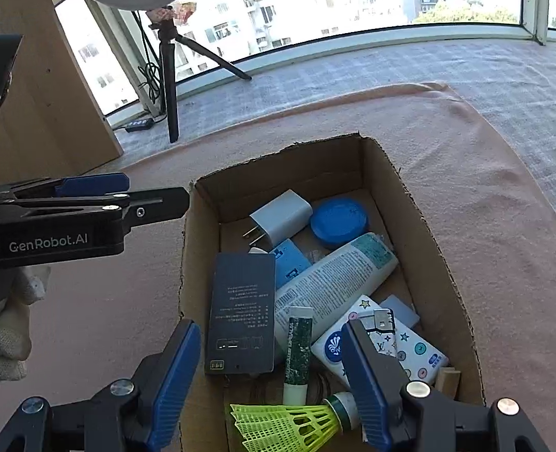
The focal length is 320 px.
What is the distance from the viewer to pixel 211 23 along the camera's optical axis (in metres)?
0.512

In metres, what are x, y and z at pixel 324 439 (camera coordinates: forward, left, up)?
(0.157, -0.029, -0.126)

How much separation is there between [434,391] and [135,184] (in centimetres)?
44.9

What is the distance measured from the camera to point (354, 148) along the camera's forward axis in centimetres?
27.8

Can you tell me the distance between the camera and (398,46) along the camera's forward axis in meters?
0.522

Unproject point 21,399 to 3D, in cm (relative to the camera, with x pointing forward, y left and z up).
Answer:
(24.8, 31.0, -20.5)

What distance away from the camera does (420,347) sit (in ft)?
0.569

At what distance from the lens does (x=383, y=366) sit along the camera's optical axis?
84mm

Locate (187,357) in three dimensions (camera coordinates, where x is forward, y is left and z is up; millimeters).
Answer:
(97, 30, -44)

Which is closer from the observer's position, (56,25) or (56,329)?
(56,329)

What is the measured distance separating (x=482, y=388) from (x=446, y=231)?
0.529 ft

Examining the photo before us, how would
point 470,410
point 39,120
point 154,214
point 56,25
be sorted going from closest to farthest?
point 470,410 → point 154,214 → point 56,25 → point 39,120

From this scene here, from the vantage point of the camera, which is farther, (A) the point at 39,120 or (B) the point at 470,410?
(A) the point at 39,120

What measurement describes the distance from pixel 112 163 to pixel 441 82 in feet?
1.816

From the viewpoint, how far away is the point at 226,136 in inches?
17.18

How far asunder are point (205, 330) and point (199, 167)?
24.5 centimetres

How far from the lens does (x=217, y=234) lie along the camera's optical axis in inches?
12.04

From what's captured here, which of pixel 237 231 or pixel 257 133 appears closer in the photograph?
pixel 237 231

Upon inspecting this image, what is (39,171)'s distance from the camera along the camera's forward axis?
49.8 cm

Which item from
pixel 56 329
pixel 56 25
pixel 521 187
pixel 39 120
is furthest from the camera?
pixel 39 120

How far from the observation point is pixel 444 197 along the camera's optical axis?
0.282 meters

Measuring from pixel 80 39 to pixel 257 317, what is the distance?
0.618 metres

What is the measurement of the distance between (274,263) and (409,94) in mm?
330
